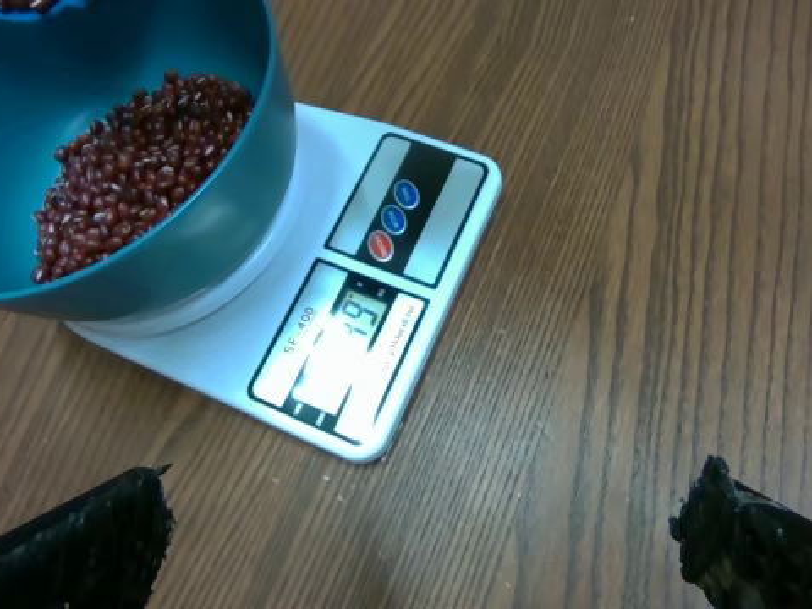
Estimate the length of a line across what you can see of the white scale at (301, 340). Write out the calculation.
Real size: about 15.1 cm
Opposite edges: (222, 402), (350, 115)
Apparent size = sqrt((350 - 222)^2 + (402 - 115)^2) = 314 px
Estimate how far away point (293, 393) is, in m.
0.229
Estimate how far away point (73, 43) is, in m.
0.258
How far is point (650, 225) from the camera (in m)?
0.251
